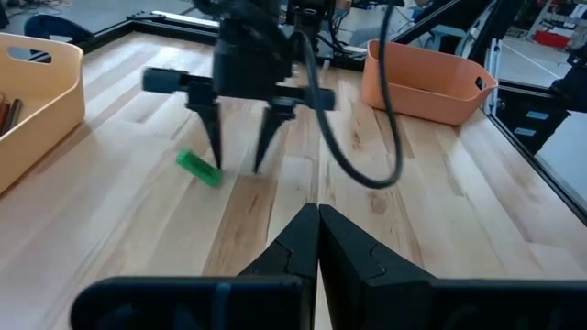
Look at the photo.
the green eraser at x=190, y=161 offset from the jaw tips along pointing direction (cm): 18.6
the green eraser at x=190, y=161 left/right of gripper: left
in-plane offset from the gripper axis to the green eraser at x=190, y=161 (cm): 11.7 left, then 4.1 down
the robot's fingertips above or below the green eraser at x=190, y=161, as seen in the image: below
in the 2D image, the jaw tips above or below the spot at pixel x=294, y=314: above
